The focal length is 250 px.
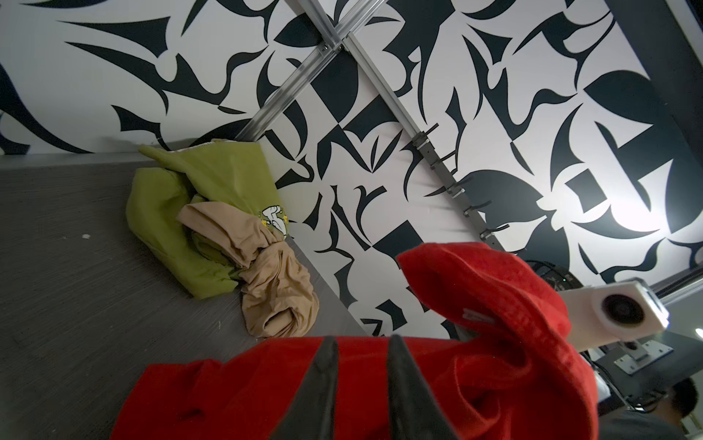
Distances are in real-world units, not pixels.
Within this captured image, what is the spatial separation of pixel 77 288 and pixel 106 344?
0.072m

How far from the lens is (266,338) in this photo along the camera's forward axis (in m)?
0.452

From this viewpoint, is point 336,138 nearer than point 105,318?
No

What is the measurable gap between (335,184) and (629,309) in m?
0.632

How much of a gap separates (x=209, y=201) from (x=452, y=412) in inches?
17.39

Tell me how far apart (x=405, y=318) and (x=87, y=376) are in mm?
708

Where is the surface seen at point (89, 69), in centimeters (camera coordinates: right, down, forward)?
(-35.6, -17.2, 32.1)

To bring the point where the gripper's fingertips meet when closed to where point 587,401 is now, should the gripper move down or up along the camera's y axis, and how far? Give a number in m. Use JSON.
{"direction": "down", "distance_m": 0.029}

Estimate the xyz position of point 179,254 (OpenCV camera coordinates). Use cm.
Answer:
(-27.6, 6.3, 37.3)

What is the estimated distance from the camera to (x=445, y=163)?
67.2cm

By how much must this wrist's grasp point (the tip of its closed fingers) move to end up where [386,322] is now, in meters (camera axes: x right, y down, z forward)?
(0.088, 0.291, 0.712)

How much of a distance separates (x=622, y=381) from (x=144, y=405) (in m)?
0.985

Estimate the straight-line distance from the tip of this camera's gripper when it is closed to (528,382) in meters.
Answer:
0.096

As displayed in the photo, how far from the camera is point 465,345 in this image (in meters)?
0.147

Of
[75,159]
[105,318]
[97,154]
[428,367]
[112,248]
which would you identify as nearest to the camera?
[428,367]

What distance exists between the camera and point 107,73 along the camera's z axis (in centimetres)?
34.0

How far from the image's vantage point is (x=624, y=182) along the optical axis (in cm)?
61.7

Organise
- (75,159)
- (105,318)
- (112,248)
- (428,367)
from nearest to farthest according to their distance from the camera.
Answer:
(428,367), (105,318), (112,248), (75,159)

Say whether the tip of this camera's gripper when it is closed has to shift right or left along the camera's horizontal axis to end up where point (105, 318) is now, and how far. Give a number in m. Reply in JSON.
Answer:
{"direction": "left", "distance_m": 0.307}

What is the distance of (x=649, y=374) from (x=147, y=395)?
1.003 meters

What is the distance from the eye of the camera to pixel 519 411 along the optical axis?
0.129 m

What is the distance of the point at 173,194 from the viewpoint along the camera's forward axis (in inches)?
15.61

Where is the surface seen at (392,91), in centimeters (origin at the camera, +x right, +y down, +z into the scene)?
(8.3, -28.3, 62.6)

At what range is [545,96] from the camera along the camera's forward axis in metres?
0.604

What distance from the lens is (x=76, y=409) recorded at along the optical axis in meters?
0.243

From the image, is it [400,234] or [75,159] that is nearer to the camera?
[75,159]

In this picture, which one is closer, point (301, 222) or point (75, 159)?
point (75, 159)
